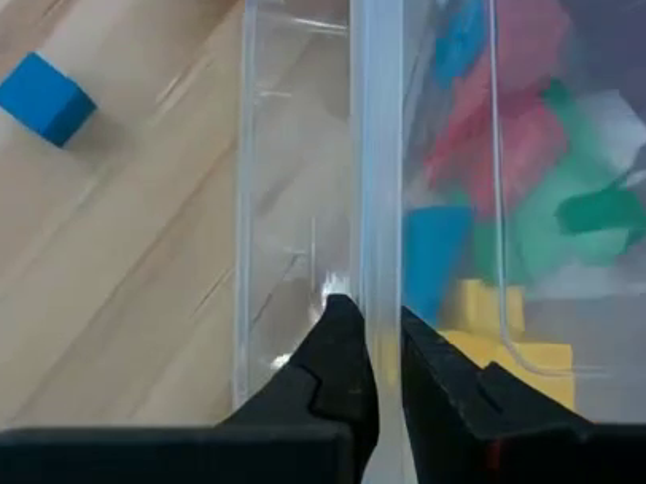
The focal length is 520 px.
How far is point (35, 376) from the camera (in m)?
0.259
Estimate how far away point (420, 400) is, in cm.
7.5
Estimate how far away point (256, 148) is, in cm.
28.7
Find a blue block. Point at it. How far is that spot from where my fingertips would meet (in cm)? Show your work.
Where the fingertips would meet: at (373, 318), depth ≈ 11.0 cm
Blue block: at (40, 96), depth ≈ 24.8 cm
Forward = object depth - fingertip depth = 24.8 - 11.0 = 13.8 cm
Right of the fingertips ≈ -14.9 cm
Down from the fingertips ≈ -8.3 cm
Straight-line distance = sqrt(forward^2 + right^2 + down^2) = sqrt(13.8^2 + (-14.9)^2 + (-8.3)^2) = 21.9 cm
